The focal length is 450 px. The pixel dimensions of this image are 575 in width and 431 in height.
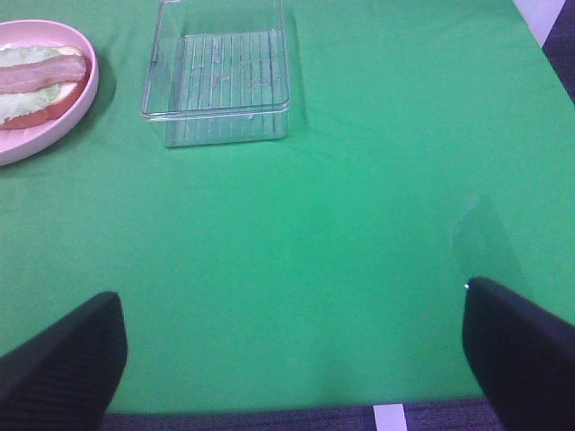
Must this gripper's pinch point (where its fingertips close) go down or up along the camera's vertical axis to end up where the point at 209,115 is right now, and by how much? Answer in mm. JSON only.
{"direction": "up", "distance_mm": 105}

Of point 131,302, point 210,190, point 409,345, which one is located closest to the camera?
point 409,345

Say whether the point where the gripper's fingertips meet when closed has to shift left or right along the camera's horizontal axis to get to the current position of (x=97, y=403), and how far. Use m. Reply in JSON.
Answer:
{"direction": "left", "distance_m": 0.044}

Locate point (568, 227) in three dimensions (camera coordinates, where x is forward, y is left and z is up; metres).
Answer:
(0.363, -0.224, -0.022)

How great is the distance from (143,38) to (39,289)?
315mm

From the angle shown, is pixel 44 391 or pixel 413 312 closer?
pixel 44 391

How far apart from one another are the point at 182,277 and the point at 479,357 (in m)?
0.276

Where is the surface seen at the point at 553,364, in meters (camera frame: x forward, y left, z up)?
(0.085, -0.050, -0.031)

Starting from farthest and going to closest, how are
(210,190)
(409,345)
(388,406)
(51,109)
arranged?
1. (51,109)
2. (210,190)
3. (409,345)
4. (388,406)

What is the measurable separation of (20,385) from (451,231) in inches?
13.38

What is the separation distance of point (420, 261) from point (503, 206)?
9.0 cm

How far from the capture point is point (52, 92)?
0.445 meters

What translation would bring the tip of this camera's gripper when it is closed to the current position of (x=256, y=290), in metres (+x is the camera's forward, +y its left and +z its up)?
(0.225, 0.024, -0.039)

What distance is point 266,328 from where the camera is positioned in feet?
1.080

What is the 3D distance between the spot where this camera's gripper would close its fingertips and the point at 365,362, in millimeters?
215

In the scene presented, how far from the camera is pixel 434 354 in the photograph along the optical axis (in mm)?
313

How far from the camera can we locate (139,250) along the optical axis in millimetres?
371

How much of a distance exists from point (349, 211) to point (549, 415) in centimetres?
29.7

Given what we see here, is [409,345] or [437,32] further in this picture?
[437,32]

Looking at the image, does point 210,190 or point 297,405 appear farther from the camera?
point 210,190

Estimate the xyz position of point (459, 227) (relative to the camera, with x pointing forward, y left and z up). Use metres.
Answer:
(0.368, -0.140, -0.023)

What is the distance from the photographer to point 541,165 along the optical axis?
399mm

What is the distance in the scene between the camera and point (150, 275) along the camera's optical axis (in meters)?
0.358

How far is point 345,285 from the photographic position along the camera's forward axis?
34.5cm

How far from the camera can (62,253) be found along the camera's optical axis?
37.3 centimetres

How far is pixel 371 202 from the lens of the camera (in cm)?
38.6
